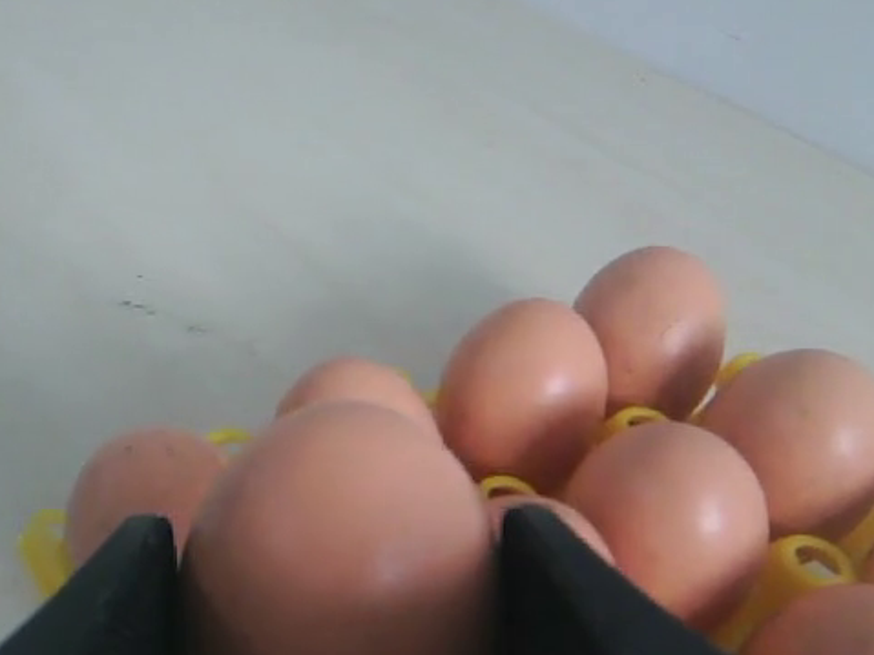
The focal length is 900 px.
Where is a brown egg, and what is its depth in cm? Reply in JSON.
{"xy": [340, 562], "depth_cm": 9.5}
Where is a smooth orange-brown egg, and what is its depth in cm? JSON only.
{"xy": [668, 495], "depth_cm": 18.2}
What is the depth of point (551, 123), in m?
0.464
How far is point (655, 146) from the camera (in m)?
0.451
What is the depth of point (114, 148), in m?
0.413
